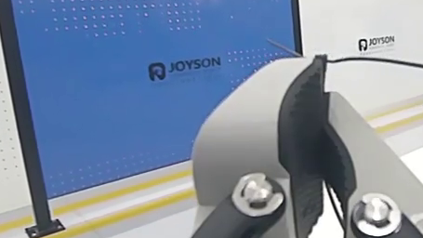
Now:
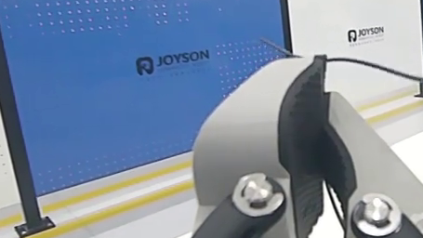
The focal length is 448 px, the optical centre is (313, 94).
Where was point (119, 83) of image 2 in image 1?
[131, 87]
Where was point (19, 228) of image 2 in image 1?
[29, 230]
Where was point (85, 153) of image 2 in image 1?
[96, 157]
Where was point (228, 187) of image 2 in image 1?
on the gripper
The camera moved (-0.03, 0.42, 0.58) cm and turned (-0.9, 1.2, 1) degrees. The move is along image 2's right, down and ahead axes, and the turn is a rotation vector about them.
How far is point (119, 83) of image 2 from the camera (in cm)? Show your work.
Match in image 1: (131, 87)
Lens distortion: small
Without the rotation = (131, 87) rotated by (0.9, -1.2, -1) degrees = (120, 83)
Parallax in x = 120 - 119 = 1 px, too small to triangulate
Depth by eye ~ 214.7 cm
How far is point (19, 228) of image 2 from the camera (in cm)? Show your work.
Match in image 1: (29, 230)
Lens distortion: too large to triangulate
Depth by eye ~ 181.0 cm
